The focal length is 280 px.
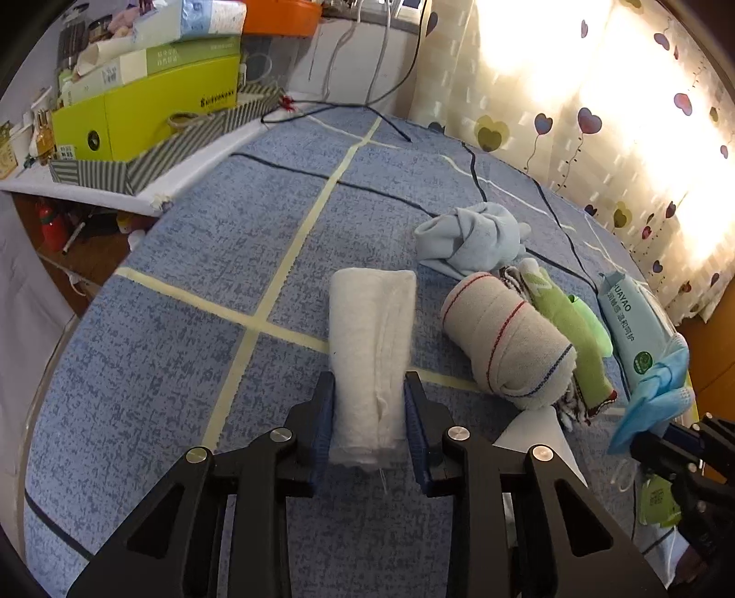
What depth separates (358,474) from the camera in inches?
4.23

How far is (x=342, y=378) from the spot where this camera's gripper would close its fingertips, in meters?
0.023

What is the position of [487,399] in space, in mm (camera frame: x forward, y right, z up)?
(145, 70, -52)

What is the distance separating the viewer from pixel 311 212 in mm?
198

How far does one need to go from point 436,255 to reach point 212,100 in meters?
0.391

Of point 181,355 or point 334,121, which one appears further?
point 334,121

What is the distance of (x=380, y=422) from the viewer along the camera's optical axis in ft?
0.342

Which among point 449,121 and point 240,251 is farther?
point 449,121

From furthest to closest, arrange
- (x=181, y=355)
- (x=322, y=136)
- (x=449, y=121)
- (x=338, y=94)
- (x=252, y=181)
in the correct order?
(x=338, y=94) → (x=449, y=121) → (x=322, y=136) → (x=252, y=181) → (x=181, y=355)

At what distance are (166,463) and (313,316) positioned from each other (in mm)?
106

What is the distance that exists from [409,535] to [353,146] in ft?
1.158

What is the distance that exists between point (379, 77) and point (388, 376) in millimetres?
612

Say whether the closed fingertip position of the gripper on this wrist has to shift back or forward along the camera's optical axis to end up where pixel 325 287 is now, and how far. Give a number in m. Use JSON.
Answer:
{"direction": "forward", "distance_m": 0.031}

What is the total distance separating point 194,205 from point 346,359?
0.545ft

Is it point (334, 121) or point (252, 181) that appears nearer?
point (252, 181)

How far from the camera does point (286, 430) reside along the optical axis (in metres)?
0.079

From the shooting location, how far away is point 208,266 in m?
0.148

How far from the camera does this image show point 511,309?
0.128 meters

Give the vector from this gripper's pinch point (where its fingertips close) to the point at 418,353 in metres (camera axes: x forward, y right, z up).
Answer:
(0.021, 0.029, 0.010)

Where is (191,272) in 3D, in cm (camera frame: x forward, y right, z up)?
(14.2, -10.1, 2.1)

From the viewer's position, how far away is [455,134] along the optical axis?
45.6 cm

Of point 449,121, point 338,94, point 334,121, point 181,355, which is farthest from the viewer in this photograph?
point 338,94

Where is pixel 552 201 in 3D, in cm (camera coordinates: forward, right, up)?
(41.4, 34.9, 20.0)

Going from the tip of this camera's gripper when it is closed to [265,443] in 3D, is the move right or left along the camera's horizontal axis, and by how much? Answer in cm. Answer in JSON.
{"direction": "left", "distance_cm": 2.9}

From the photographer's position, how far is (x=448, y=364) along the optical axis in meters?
0.153

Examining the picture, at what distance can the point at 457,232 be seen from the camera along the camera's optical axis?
17.2 cm

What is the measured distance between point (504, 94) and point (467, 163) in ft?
0.681
